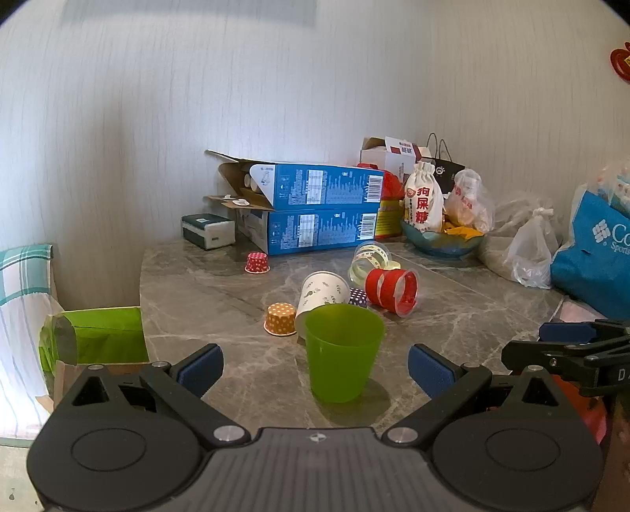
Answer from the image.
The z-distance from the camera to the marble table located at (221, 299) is forty-six centimetres.
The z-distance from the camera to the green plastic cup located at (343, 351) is twenty-four centimetres.
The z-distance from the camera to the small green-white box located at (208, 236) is sixty-seven centimetres.
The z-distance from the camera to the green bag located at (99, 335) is thirty-seven centimetres.
